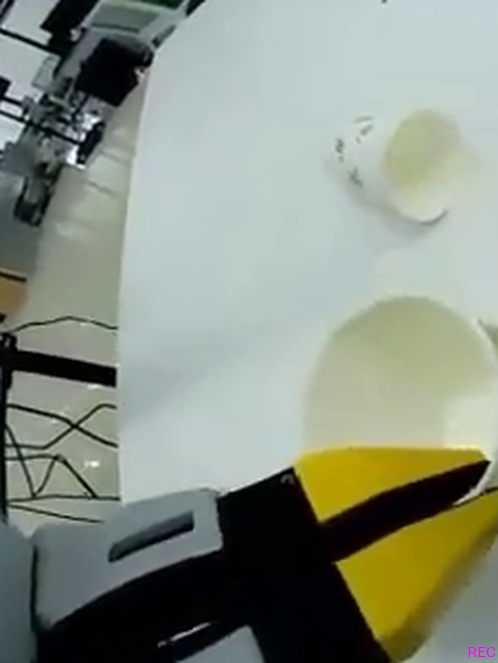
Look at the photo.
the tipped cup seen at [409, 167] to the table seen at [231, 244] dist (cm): 22.7
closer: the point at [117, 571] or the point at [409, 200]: point at [117, 571]
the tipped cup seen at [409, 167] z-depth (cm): 25.7
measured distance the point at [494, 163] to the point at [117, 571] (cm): 30.6
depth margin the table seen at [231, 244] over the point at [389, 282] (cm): 15.3
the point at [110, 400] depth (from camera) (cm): 229.3
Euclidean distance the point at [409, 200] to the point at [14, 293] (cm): 482.8
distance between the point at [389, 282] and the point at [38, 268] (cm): 463.1
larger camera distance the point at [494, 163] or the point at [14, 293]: point at [14, 293]
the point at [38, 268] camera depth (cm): 431.0
